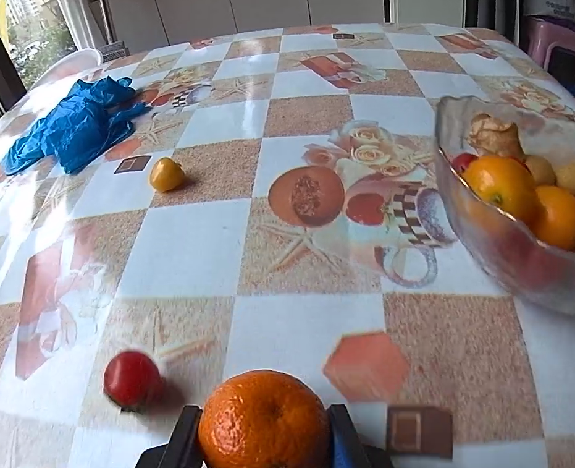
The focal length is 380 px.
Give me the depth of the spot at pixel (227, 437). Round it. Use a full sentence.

In camera coordinates, the spot at pixel (227, 437) has a depth of 0.09m.

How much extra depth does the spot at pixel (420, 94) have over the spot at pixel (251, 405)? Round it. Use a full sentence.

How much farther the spot at pixel (420, 94) is than the spot at pixel (251, 405) from the camera: 0.20m.

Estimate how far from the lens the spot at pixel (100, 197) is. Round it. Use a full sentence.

Seen from the camera, the spot at pixel (100, 197) lies at a depth of 0.24m.

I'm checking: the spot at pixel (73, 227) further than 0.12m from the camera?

Yes.

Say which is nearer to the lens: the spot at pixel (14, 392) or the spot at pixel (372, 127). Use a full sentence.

Depth-wise, of the spot at pixel (14, 392) and the spot at pixel (372, 127), the nearer is the spot at pixel (14, 392).

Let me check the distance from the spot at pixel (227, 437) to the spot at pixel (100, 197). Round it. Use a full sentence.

In the real scene, the spot at pixel (227, 437) and the spot at pixel (100, 197) are separated by 0.20m, point to point.

